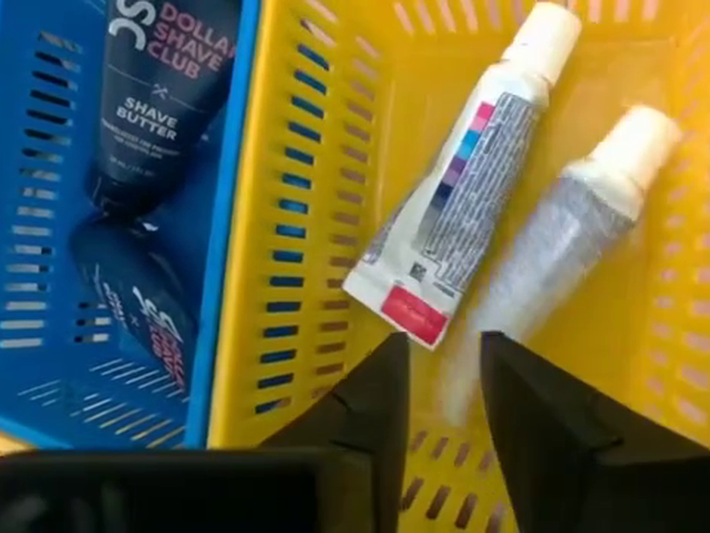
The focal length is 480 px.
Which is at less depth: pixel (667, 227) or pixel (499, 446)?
Pixel (499, 446)
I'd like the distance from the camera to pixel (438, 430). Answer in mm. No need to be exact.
About 147 millimeters
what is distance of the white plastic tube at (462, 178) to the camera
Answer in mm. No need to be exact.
About 132 millimeters
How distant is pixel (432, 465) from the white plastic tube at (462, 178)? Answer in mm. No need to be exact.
About 81 millimeters
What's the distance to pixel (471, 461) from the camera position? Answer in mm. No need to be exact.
About 135 millimeters
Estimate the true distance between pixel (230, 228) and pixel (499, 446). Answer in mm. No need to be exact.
About 80 millimeters
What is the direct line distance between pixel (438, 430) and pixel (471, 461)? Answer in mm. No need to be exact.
About 15 millimeters
